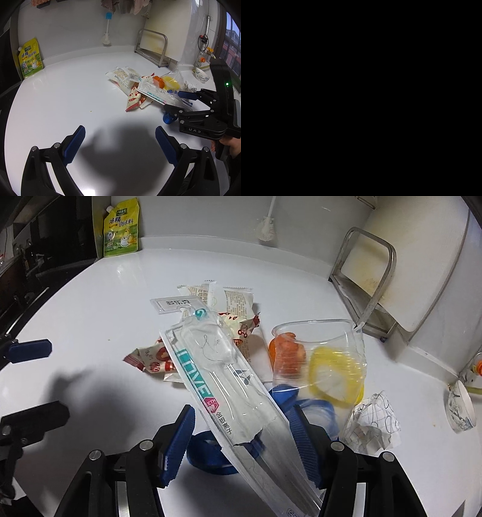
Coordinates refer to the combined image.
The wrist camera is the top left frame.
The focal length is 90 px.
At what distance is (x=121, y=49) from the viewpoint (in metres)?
0.478

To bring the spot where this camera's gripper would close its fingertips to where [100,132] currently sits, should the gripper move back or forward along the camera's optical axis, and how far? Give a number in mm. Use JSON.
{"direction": "forward", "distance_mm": 33}

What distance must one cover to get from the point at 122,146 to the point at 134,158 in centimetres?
3.0

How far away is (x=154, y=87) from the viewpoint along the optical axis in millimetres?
203

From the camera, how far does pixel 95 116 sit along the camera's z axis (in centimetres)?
18.5

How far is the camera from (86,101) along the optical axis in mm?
209

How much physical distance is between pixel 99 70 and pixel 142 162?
0.996 ft

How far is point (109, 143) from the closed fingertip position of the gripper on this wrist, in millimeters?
49

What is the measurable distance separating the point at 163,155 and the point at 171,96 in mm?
141

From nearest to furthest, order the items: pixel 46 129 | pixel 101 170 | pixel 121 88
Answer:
pixel 101 170, pixel 46 129, pixel 121 88

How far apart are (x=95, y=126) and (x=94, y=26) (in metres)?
0.442

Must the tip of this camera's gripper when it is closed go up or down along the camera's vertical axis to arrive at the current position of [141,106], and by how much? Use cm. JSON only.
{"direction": "up", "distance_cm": 2.3}

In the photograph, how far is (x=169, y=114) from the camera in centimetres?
17.9

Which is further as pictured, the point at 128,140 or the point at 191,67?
the point at 191,67

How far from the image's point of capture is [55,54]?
12.83 inches

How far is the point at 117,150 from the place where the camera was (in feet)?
0.471

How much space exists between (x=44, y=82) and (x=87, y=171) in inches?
12.49

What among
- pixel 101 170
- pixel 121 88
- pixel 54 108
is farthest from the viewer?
pixel 121 88

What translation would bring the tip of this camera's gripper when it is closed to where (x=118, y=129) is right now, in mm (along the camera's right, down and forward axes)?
(-4, 19, 42)

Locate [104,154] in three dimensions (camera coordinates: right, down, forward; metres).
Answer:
(-0.026, 0.090, 0.135)

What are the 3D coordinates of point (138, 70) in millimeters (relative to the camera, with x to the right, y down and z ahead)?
(73, -124, 350)

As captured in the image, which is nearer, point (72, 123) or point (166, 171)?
point (166, 171)

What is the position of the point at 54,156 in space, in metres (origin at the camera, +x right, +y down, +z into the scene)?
(-0.052, 0.044, 0.049)

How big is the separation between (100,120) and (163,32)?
1.503 ft

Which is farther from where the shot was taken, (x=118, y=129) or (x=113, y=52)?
(x=113, y=52)

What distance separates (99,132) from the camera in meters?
0.163

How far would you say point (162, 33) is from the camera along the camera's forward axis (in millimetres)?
317
